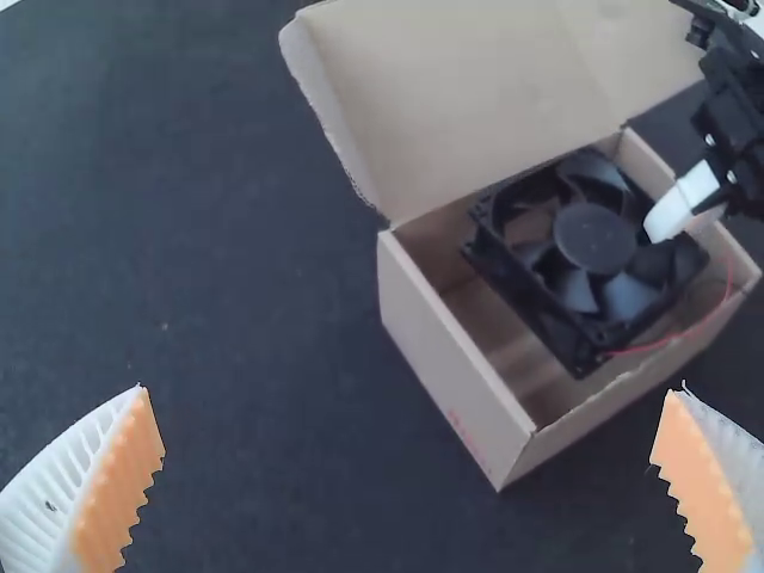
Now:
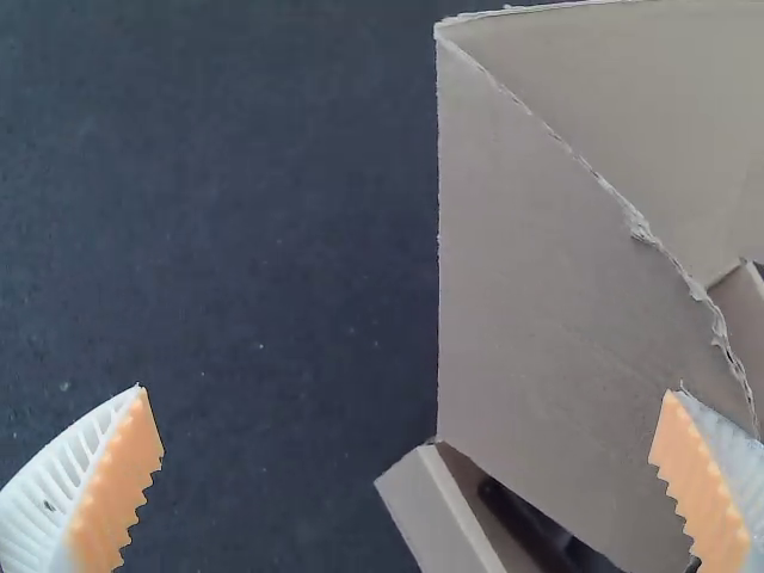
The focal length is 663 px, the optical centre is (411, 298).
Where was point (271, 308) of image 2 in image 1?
[303, 250]
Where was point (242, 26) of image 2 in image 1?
[250, 92]
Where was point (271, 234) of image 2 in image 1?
[296, 208]
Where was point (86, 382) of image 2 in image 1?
[180, 320]
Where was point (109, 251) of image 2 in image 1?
[186, 240]
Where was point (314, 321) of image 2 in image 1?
[334, 252]
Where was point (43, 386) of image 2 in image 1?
[148, 329]
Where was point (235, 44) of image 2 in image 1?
[248, 104]
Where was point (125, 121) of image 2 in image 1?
[182, 164]
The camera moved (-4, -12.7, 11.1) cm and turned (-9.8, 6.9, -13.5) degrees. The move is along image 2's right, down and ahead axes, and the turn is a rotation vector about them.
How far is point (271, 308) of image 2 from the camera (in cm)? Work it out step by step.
In image 1: (303, 250)
Lens distortion: small
Without the rotation = (303, 250) rotated by (9.8, -6.9, 13.5) degrees = (244, 96)
Shift in y = 96 - 308 = -212 px
Pixels from centre = 96 - 298 = -202 px
Depth = (focal length * move down - pixels from centre * move ahead) / shift = (663 * (-12.7) - (-202) * 11.1) / (-212) = (-8420.1 - (-2242.2)) / (-212) = -6177.9 / (-212) = 29.1 cm
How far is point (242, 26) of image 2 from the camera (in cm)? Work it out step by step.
In image 1: (250, 92)
Lens distortion: too large to triangulate
Depth by eye ~ 34.2 cm
